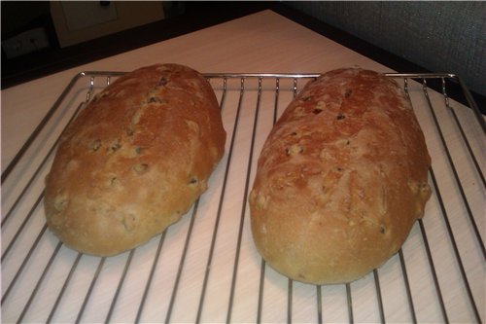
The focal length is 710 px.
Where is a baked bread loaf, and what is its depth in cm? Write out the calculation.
Pixel: (340, 179)
Opposite edges: (299, 280), (379, 74)
Span in pixels = √((379 - 299)² + (280 - 74)²) = 221 px
Actual span ≈ 20.0 cm
Depth = focal length · actual span / span in pixels = 710 · 20.0 / 221 = 64.3 cm
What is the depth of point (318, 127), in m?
0.681
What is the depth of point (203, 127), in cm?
72.7
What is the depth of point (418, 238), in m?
0.666
